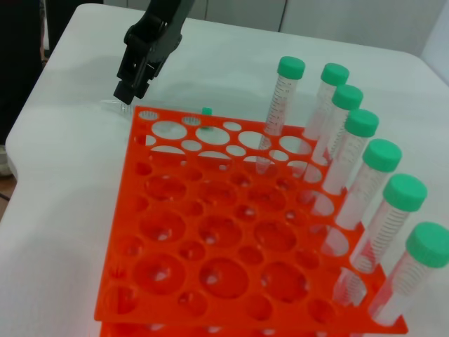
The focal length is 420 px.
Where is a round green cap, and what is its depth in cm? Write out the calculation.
Position in the image: (428, 242)
Edge pixels: (427, 222), (427, 266)
Size in the image = 266 - 222 = 44 px
True size ≈ 2.2 cm
Distance = focal length × true size / size in the image = 420 × 2.2 / 44 = 21.0 cm
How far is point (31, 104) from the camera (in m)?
0.443
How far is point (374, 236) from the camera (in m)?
0.255
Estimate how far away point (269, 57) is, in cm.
67.7
